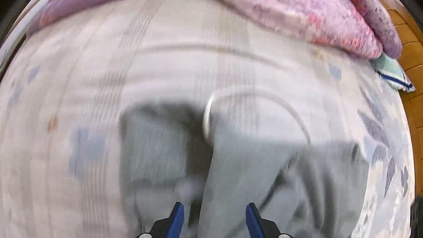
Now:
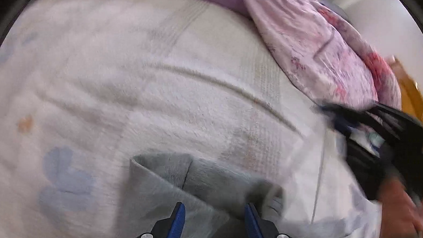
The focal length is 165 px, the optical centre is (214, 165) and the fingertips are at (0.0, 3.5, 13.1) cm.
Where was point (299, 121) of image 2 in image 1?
[274, 55]
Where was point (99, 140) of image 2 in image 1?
[104, 113]
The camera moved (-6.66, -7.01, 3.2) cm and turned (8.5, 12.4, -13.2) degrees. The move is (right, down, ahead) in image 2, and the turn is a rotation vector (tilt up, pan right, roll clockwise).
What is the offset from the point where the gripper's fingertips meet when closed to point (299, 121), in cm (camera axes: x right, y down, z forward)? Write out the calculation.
Match in image 1: (274, 55)
Lens distortion: too large to triangulate
Estimated depth ~ 29.4 cm
Right of the camera ~ 17.3 cm
Down from the camera ~ -8.9 cm
Offset = (right, down, depth) - fingertips = (17.3, -8.9, 29.4) - (0.0, 3.5, 13.1) = (17.3, -12.4, 16.3) cm
If I closed now, would that point be between the fingertips? no
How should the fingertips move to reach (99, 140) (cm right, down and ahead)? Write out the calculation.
Match in image 1: (104, 113)
Lens distortion: too large to triangulate
Estimated depth ~ 15.1 cm
Right of the camera ~ -13.0 cm
Down from the camera ~ -2.8 cm
Offset = (right, down, depth) - fingertips = (-13.0, -2.8, 15.1) - (0.0, 3.5, 13.1) = (-13.0, -6.3, 2.0) cm
If I closed now, would that point be between the fingertips? no
